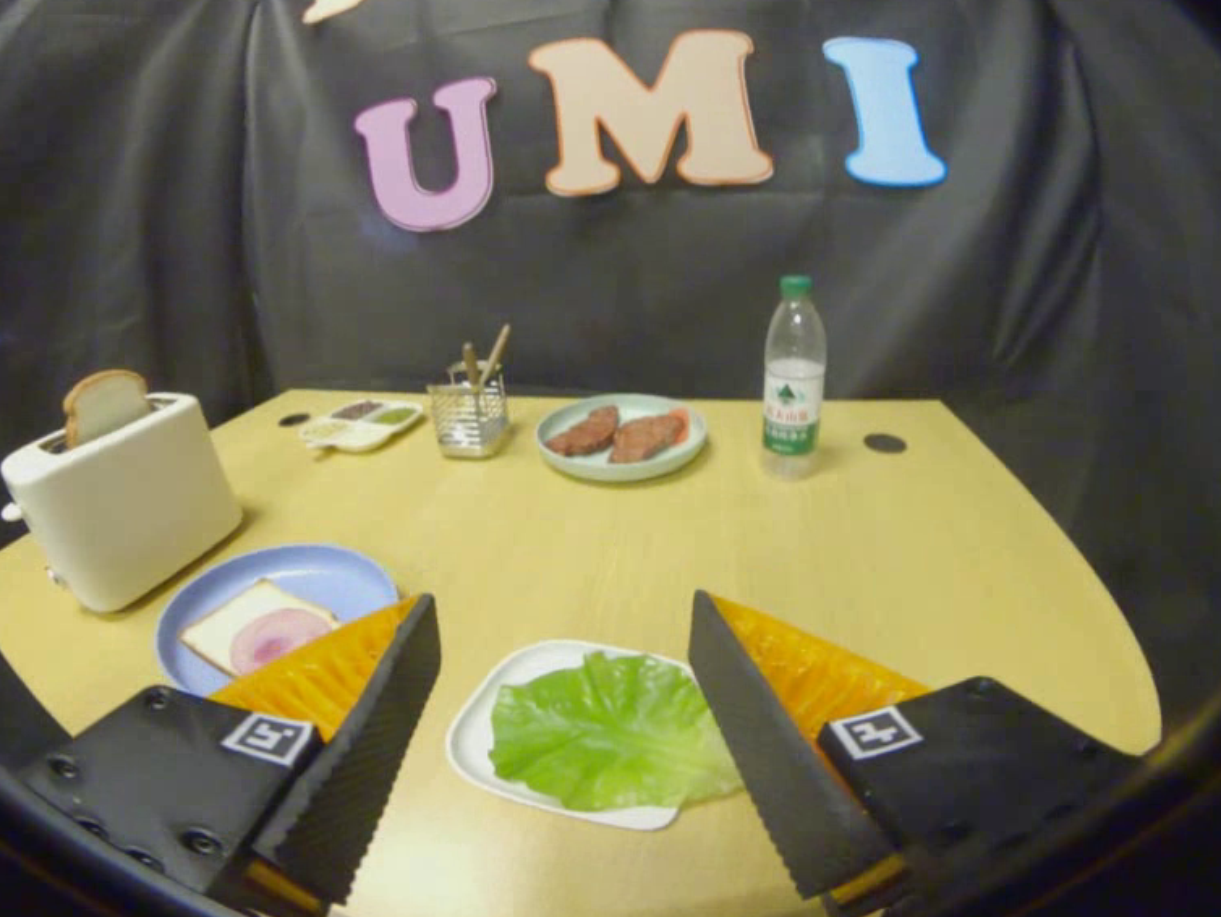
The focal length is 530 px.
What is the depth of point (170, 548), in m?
0.382
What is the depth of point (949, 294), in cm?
70.1
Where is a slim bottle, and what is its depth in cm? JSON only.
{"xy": [792, 407], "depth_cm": 52.8}
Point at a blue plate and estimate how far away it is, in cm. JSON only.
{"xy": [324, 574], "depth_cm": 38.8}
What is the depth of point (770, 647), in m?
0.106
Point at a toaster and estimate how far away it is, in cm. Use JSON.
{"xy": [151, 525], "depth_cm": 36.1}
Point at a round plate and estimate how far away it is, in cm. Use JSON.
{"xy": [590, 469], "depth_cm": 56.6}
